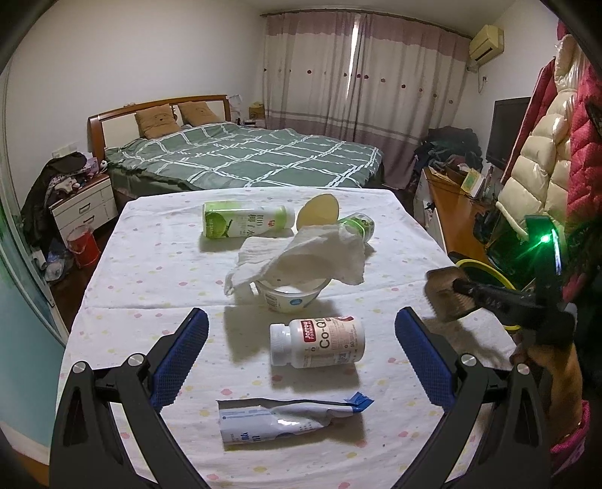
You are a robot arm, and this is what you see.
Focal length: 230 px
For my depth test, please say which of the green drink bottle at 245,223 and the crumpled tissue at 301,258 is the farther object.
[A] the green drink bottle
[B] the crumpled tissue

[A]

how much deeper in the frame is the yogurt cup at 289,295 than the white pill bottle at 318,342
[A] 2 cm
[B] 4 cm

[B]

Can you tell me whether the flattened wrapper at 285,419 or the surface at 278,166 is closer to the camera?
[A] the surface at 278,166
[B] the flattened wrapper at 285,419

[B]

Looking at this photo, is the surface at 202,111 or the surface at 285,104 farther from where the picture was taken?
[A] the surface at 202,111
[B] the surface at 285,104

[B]

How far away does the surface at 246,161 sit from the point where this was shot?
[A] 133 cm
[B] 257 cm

[A]

